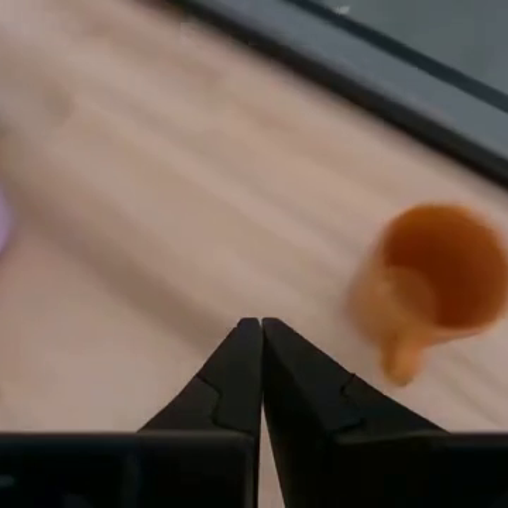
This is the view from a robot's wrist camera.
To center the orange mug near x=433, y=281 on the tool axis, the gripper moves 157 mm right and 89 mm down.
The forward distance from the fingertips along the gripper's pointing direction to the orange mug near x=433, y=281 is 237 mm.
